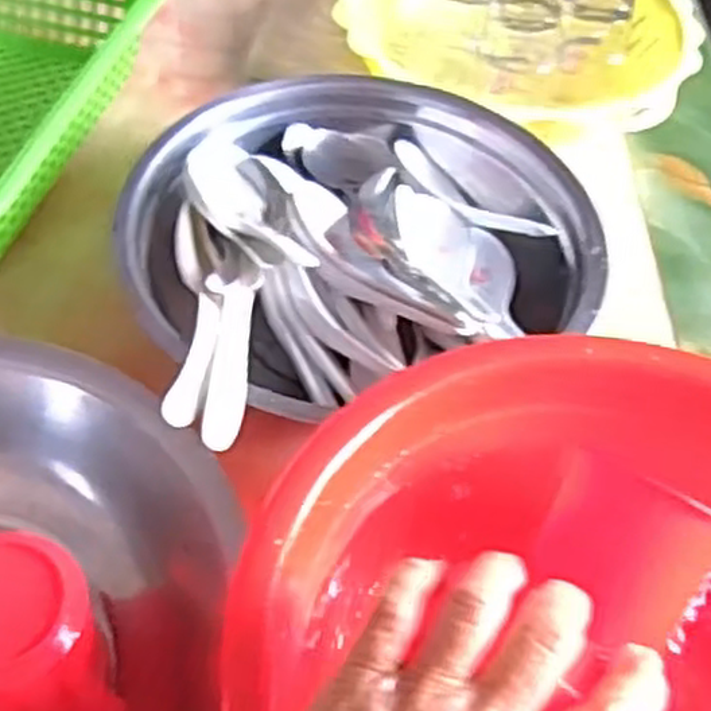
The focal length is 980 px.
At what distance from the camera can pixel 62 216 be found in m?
0.616

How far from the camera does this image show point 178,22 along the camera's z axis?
0.744m

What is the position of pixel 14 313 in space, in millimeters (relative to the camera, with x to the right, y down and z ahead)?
(-211, -26, 588)

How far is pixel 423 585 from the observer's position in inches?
12.25

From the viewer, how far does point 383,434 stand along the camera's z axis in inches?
17.25

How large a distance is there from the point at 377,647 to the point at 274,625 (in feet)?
0.275

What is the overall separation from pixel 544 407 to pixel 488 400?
0.089 feet

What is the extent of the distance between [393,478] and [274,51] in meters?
0.398

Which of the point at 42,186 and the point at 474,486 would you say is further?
the point at 42,186

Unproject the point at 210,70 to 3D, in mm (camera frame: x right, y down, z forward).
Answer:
(-109, -215, 720)

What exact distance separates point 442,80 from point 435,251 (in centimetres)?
23.0

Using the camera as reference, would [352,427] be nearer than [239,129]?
Yes

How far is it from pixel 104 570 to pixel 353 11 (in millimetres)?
412

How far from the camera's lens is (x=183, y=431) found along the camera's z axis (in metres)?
0.435

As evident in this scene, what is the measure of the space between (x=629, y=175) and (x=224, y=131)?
0.277 meters

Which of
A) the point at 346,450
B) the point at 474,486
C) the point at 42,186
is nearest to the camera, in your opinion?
the point at 346,450

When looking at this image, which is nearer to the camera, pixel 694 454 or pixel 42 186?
pixel 694 454

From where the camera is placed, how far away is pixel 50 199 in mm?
612

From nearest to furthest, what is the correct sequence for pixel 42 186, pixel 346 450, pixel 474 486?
1. pixel 346 450
2. pixel 474 486
3. pixel 42 186

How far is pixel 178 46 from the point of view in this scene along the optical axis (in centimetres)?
73.0

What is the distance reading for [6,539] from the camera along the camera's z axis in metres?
0.393

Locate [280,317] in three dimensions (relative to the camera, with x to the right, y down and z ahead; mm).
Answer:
(-40, -21, 518)

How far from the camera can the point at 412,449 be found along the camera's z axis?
451 mm
